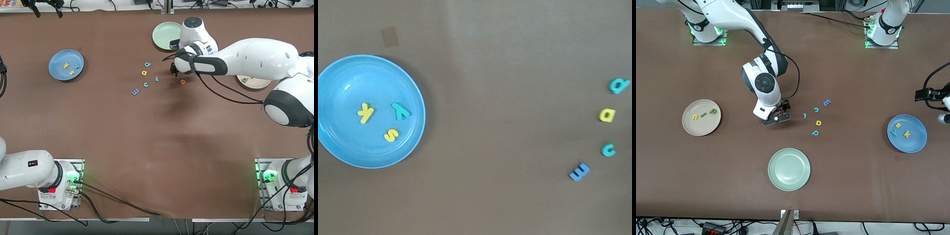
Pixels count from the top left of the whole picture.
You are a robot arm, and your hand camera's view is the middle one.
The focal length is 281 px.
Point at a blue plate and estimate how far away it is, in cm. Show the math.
Pixel: (337, 120)
Endpoints: (367, 55), (367, 167)
Apparent size = 167 − 55 = 112 px
Actual size ≈ 19.7 cm
Depth = focal length × actual size ÷ apparent size = 281 × 19.7 ÷ 112 = 49.4 cm
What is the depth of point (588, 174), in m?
0.571
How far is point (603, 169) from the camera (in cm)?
56.9
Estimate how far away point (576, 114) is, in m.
0.525
